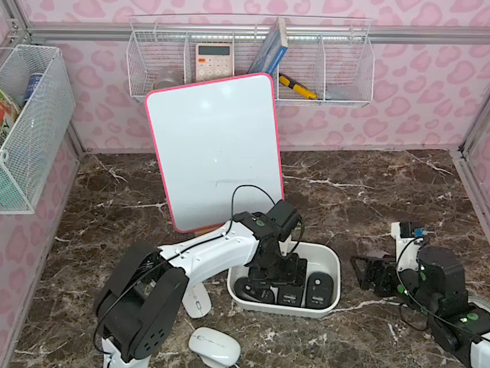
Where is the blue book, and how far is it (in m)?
(271, 52), 0.892 m
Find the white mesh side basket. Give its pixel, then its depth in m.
(14, 181), 0.747 m
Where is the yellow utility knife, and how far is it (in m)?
(300, 89), 1.001 m
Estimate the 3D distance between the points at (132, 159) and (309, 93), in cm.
56.9
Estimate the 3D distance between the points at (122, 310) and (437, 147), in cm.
106.6
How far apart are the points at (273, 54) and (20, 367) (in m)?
0.849
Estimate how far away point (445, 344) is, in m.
0.616
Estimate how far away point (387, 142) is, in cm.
126.3
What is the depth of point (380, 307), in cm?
91.6
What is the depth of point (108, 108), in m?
1.162
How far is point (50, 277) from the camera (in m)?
0.974
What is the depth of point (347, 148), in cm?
126.0
